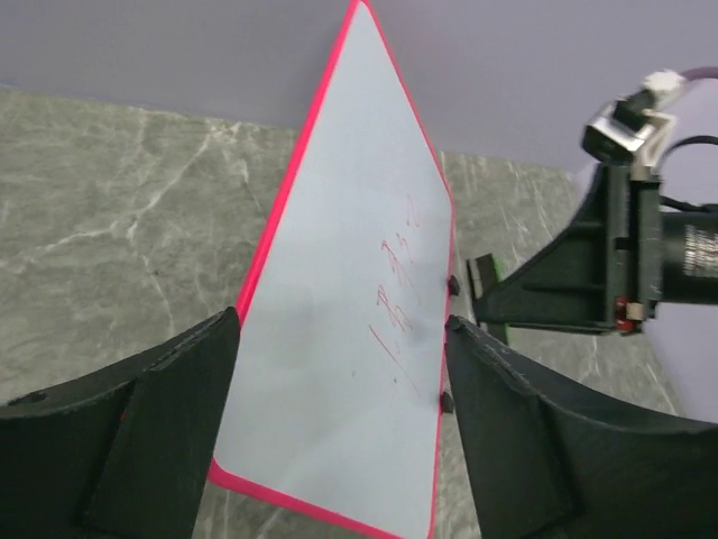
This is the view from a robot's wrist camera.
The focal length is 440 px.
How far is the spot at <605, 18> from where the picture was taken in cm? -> 52.8
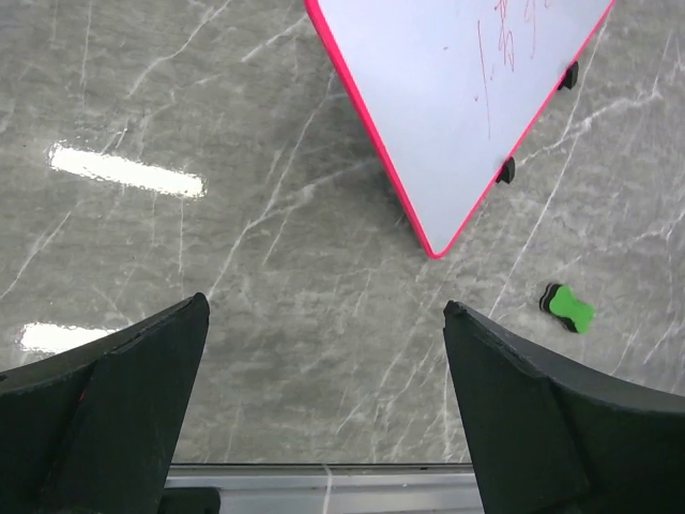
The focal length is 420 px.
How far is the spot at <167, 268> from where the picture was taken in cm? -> 36.0
